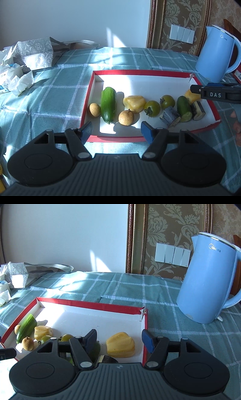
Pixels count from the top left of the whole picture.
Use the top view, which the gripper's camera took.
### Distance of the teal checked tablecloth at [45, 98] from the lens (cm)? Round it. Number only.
26

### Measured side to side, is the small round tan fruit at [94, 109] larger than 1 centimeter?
yes

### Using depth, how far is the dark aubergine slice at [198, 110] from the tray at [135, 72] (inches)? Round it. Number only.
8

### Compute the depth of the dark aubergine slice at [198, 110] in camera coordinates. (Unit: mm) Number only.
201

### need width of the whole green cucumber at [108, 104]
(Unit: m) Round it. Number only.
0.03

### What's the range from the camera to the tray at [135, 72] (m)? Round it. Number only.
0.30

